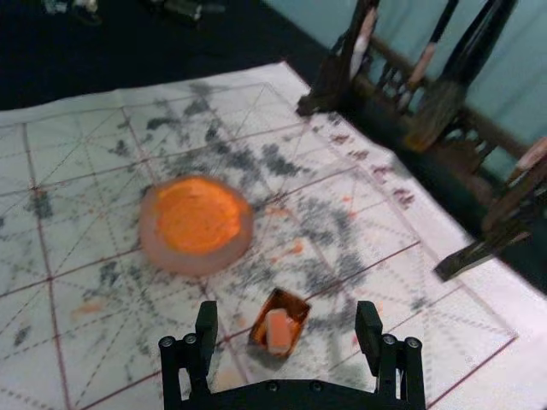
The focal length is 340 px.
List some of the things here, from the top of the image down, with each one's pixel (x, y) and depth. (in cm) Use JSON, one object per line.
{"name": "calligraphy brush", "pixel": [367, 26], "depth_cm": 34.1}
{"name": "calligraphy brush", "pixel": [418, 73], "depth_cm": 30.0}
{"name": "calligraphy brush", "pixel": [446, 96], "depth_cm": 26.4}
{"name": "calligraphy brush", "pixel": [538, 151], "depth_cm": 22.8}
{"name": "wooden brush rack", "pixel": [512, 207], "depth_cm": 24.5}
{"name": "white grid practice mat", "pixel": [340, 223], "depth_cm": 30.9}
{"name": "round orange dish", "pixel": [191, 225], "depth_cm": 27.7}
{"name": "small orange box", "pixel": [297, 311], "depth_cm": 21.6}

